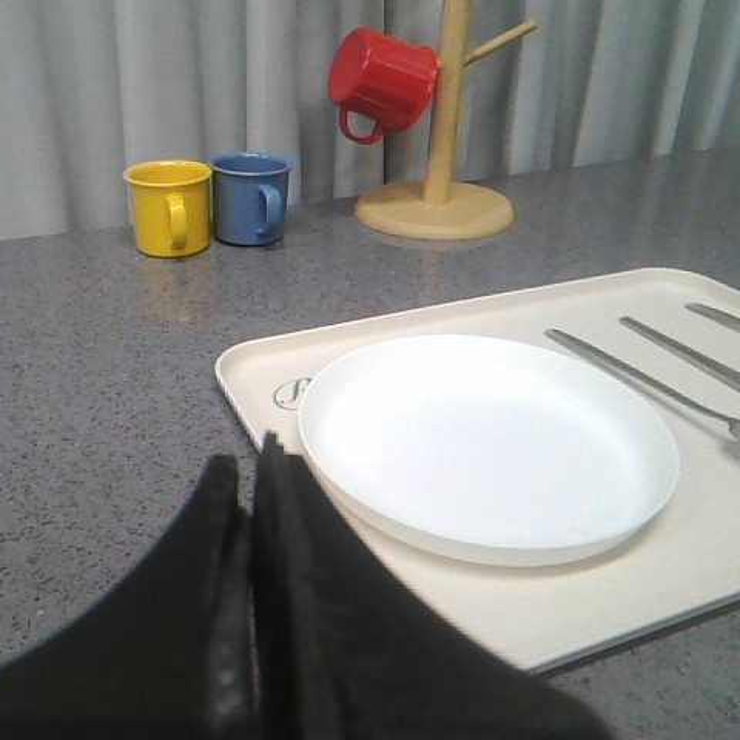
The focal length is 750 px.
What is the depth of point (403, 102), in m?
0.65
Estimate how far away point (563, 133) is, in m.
0.89
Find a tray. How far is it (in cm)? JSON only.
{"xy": [544, 617], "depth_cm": 30.1}
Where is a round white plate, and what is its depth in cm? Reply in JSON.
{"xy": [486, 450], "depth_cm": 39.5}
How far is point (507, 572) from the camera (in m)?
0.32
